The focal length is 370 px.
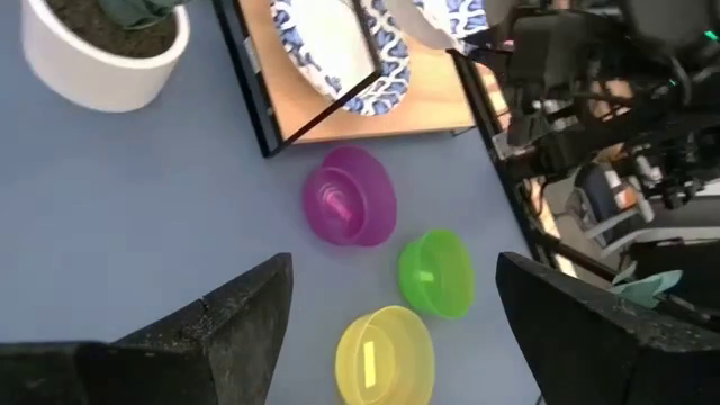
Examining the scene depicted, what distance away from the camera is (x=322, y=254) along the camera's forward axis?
16.16 inches

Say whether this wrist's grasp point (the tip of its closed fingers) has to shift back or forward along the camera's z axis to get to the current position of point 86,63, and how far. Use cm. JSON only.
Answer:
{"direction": "forward", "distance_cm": 13.5}

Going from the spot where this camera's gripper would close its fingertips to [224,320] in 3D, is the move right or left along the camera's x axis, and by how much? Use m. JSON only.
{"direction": "left", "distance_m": 0.035}

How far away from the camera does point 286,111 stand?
1.197 ft

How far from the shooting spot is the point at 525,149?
0.72 m

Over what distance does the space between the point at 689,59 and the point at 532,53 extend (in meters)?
0.10

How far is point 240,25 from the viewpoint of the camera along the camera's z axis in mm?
371

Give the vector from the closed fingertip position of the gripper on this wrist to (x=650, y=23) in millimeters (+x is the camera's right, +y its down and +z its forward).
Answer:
(182, -142, 132)

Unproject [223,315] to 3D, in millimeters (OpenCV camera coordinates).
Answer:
(-26, 20, 67)

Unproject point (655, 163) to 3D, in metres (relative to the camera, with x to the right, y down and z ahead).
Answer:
(1.593, -0.232, 1.968)

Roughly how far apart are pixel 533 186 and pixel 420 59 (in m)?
0.38

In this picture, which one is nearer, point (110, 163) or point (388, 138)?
point (110, 163)

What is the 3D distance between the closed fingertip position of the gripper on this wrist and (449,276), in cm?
43.0

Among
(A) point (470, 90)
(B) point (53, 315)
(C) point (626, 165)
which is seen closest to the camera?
(B) point (53, 315)

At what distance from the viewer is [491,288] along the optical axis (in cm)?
61.0

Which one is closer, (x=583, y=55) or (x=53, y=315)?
(x=53, y=315)

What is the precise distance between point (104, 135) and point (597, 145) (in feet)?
2.21

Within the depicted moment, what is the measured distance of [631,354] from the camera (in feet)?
0.20

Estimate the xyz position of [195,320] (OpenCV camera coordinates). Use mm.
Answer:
(-30, 20, 65)

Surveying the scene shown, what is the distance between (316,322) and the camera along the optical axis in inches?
15.13

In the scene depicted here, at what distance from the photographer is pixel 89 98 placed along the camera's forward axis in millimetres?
279

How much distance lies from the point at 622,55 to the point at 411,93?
28.4cm

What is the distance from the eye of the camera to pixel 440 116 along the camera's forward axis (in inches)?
22.66

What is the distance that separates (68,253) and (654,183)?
2.21 m

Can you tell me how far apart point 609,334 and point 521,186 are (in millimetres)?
755

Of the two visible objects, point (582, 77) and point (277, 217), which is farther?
point (277, 217)

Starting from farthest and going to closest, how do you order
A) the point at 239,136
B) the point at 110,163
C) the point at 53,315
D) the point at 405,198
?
the point at 405,198, the point at 239,136, the point at 110,163, the point at 53,315
